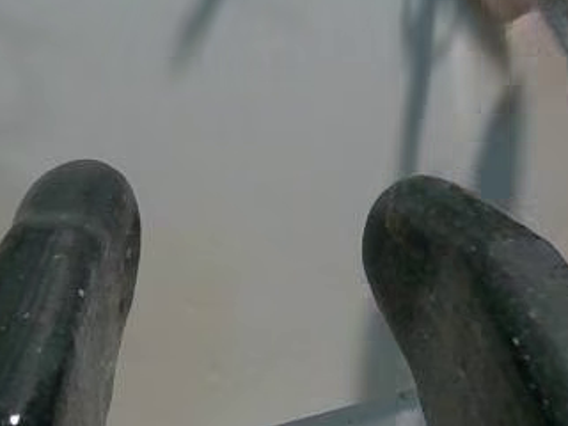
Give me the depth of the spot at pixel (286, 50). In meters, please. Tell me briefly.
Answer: The depth of the spot at pixel (286, 50) is 0.159 m.
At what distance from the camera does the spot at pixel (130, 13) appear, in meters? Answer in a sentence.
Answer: From the lens, the spot at pixel (130, 13) is about 0.140 m away.
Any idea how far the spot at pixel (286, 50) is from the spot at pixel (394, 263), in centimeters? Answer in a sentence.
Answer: The straight-line distance between the spot at pixel (286, 50) and the spot at pixel (394, 263) is 7.4 cm.
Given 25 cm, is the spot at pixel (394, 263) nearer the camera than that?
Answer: yes
